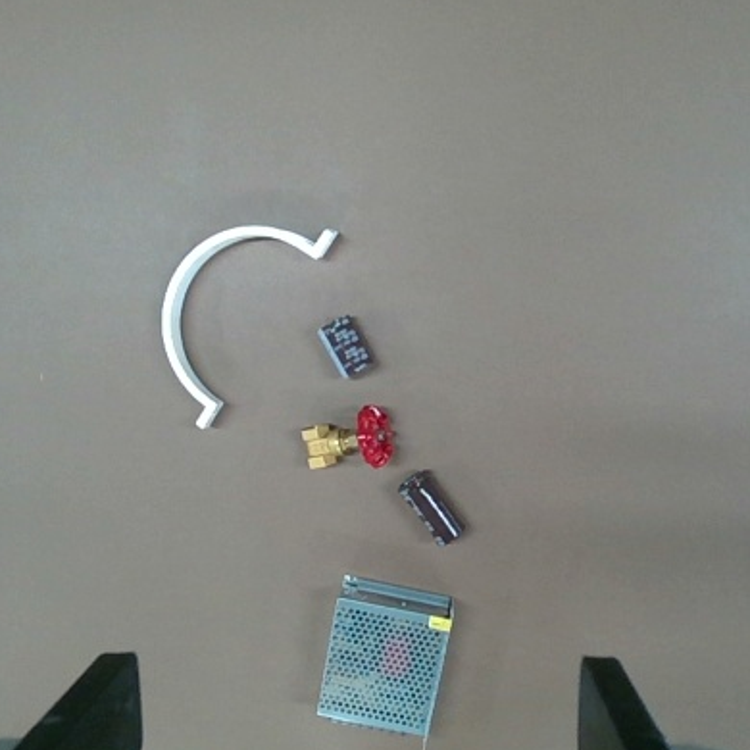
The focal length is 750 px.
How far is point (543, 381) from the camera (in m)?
0.634
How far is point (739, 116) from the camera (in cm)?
59.9
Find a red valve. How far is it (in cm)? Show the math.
Position in the image: (375, 435)
Opposite edges: (375, 406), (375, 466)
Size in the image = 466 − 406 = 60 px
Physical size ≈ 4.8 cm
Distance from the camera = focal length × physical size ÷ size in the image = 750 × 4.8 ÷ 60 = 60.0 cm
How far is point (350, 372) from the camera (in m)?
0.615
